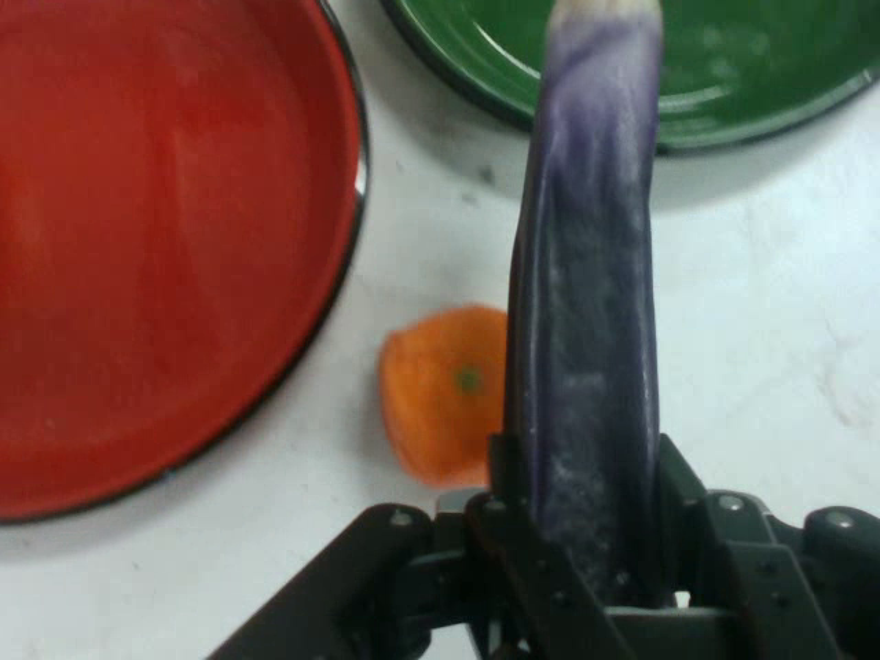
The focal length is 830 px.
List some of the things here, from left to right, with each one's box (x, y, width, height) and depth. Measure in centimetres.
- red plate: [0, 0, 366, 520], 31.9 cm
- green plate: [382, 0, 498, 151], 31.3 cm

